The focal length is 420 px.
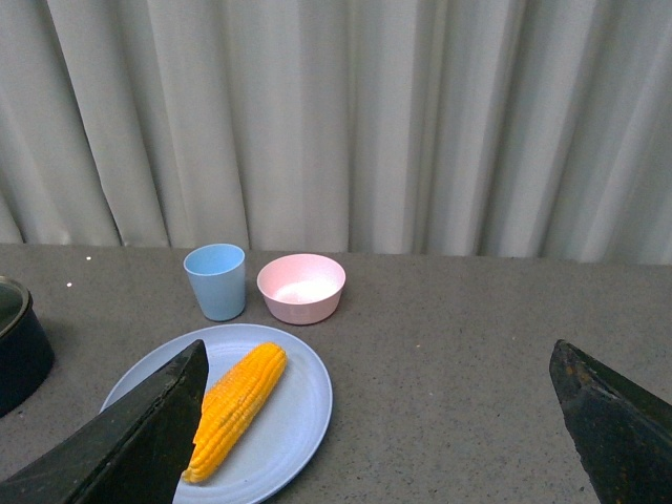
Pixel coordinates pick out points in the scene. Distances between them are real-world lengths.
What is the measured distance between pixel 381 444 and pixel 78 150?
0.618 m

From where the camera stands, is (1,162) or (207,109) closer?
(207,109)

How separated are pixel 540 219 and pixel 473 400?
373mm

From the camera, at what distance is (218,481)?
358 mm

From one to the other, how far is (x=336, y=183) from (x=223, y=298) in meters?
0.258

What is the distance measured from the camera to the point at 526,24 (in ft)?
1.844

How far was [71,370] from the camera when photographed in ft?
1.602

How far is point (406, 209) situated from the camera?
2.228 ft

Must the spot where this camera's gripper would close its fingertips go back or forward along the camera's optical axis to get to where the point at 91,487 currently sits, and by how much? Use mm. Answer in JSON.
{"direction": "back", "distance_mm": 40}

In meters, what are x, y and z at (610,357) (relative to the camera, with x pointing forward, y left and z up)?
(0.496, -0.328, -0.120)

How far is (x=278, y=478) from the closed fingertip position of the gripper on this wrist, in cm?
30.7

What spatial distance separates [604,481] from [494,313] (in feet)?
1.689

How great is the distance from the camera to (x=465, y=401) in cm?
44.1

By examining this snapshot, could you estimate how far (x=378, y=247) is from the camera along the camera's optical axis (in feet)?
2.386

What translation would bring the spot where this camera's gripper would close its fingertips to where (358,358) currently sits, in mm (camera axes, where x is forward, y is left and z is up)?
(398, -18, -98)

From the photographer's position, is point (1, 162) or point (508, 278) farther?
point (1, 162)

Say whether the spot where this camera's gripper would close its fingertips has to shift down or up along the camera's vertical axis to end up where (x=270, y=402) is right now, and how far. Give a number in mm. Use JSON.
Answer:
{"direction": "down", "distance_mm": 128}

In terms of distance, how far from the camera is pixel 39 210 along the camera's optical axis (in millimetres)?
730

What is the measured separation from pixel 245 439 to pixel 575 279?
1.764ft

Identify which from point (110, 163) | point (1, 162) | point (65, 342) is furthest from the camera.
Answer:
point (1, 162)

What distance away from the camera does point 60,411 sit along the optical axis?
43.8cm

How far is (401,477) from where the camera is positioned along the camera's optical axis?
1.207 ft

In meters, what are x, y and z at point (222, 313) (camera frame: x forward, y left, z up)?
(0.554, 0.152, -0.075)

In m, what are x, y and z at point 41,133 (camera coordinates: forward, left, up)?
(0.629, 0.449, 0.187)

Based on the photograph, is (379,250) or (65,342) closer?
(65,342)

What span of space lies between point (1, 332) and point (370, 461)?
378mm

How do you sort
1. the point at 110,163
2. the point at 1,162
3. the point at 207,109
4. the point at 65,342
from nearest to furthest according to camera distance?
1. the point at 65,342
2. the point at 207,109
3. the point at 110,163
4. the point at 1,162
